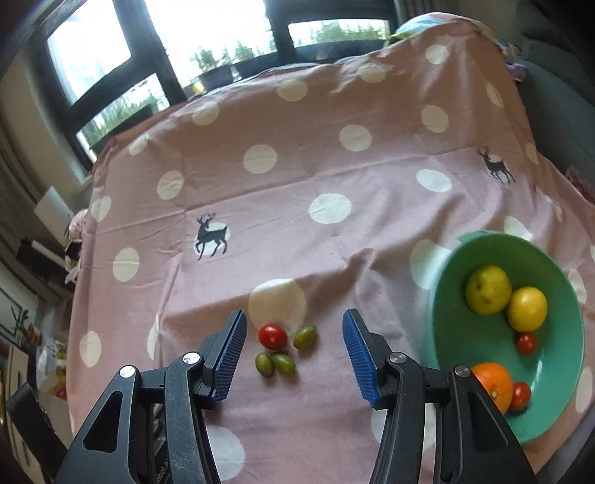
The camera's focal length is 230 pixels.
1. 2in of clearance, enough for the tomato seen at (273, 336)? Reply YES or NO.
YES
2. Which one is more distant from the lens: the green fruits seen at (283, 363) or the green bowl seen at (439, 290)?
The green fruits
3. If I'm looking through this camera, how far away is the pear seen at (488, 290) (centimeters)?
16.4cm
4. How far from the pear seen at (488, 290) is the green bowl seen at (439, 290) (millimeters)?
73mm
